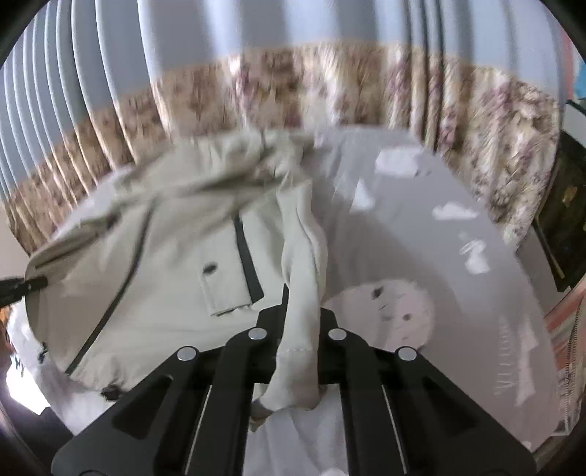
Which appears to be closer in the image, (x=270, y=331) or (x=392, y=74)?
(x=270, y=331)

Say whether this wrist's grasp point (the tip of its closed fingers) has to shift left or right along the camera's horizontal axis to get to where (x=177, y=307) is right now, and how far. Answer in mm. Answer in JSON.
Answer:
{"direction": "left", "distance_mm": 127}

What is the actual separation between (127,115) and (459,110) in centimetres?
110.3

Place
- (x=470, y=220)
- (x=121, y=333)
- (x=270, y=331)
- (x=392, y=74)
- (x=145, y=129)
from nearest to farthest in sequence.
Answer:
(x=270, y=331), (x=121, y=333), (x=470, y=220), (x=392, y=74), (x=145, y=129)

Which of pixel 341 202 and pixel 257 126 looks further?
pixel 257 126

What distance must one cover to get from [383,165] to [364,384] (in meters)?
0.391

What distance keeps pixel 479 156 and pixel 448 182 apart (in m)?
0.445

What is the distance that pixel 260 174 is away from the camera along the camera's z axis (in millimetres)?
319

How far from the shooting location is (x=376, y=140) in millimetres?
469

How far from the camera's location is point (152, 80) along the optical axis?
46.2 centimetres

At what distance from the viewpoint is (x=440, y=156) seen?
0.609m

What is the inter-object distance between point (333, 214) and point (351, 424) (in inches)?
10.35

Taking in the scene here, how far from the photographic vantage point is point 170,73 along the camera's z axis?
468mm

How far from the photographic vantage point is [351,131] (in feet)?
1.711

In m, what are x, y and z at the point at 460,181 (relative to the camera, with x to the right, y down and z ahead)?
(0.303, -0.096, 0.320)

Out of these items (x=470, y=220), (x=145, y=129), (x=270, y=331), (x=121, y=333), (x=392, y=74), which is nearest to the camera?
(x=270, y=331)

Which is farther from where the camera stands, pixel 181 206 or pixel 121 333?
pixel 181 206

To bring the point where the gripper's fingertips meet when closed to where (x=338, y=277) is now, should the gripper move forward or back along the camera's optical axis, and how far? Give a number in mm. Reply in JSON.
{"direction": "forward", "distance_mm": 89}

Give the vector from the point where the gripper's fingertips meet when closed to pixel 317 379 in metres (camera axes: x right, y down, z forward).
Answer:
(0.007, 0.014, -0.062)

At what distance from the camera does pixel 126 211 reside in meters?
0.315

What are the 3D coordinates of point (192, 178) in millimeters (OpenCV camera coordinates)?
(-155, -86, 317)

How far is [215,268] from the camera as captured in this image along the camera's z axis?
0.236 metres

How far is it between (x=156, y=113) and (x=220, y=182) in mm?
636

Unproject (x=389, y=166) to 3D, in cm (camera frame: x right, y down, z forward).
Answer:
(17.3, -12.2, 37.0)

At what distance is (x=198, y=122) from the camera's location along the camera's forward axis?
61.8cm

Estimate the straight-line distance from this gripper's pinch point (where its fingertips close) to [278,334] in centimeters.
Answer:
4.9

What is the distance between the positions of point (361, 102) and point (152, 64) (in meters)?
0.677
